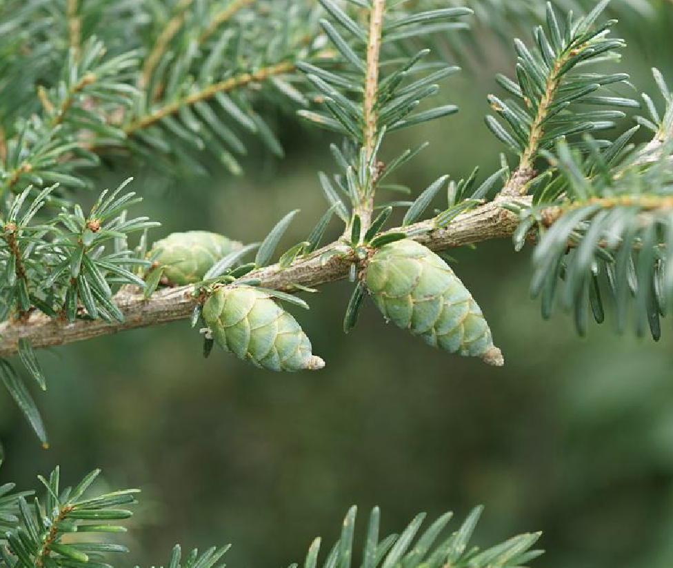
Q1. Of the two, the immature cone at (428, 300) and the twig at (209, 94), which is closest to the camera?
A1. immature cone

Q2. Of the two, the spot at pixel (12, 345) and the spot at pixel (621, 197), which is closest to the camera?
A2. spot at pixel (621, 197)

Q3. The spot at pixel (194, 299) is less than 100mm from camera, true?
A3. no

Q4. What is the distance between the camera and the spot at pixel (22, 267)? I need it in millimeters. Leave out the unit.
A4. 170

